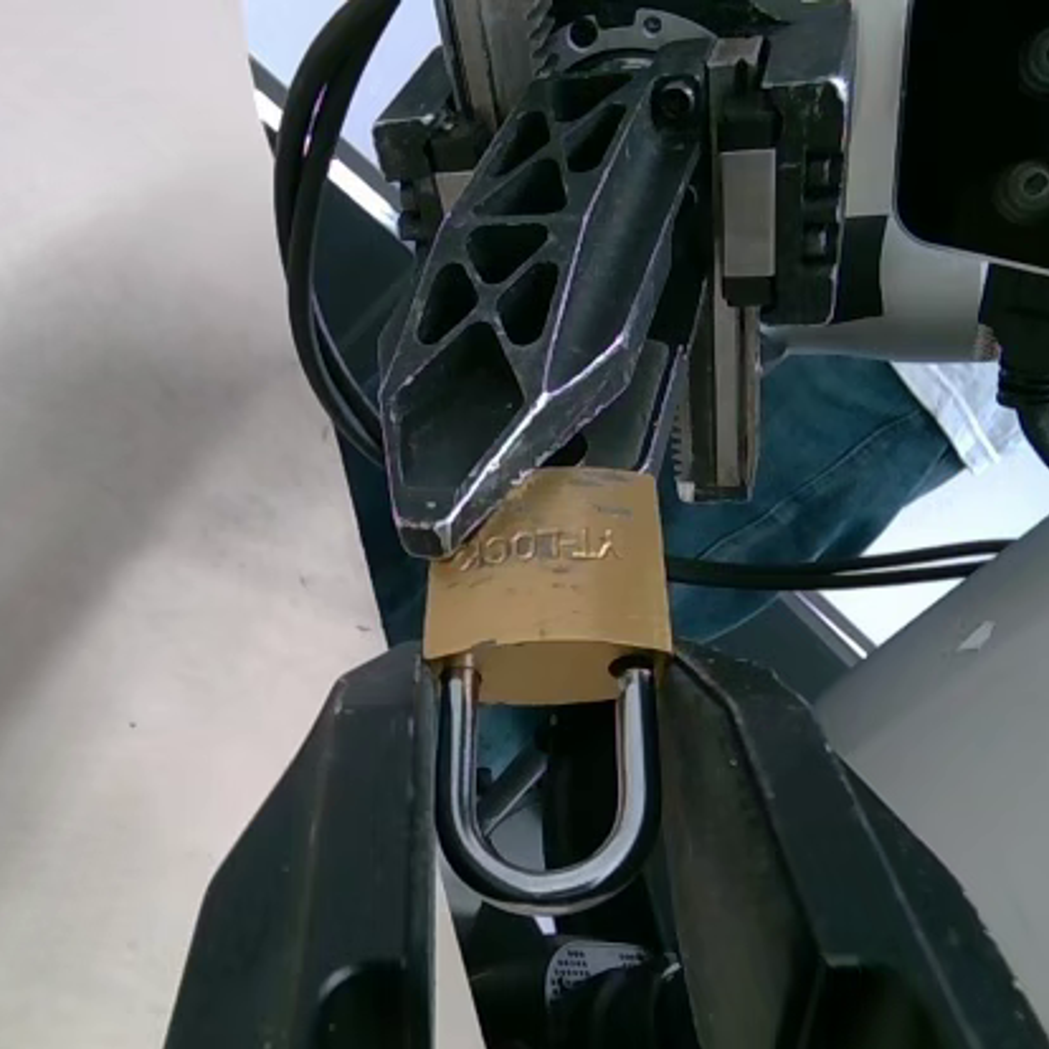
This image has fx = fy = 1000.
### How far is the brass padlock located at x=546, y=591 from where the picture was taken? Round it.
10 centimeters.

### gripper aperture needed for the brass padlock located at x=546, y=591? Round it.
2 centimeters.

